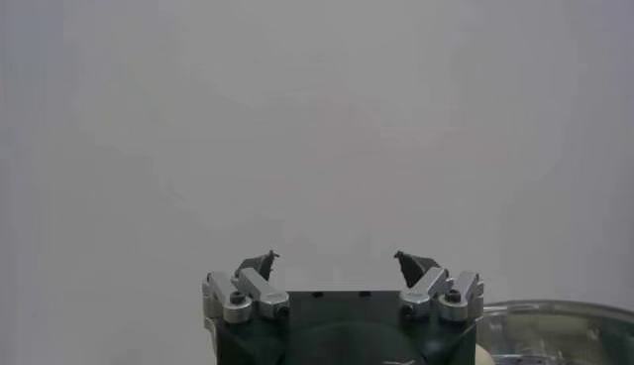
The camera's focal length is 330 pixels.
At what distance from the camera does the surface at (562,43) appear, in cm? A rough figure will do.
Approximately 51cm.
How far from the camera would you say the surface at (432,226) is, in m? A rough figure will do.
Approximately 0.51m.
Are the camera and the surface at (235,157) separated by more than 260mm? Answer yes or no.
Yes.
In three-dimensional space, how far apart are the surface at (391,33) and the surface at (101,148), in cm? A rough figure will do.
Approximately 45cm.
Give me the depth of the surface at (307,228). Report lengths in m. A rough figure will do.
Approximately 0.49m.
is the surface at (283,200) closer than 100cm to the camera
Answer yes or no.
Yes.
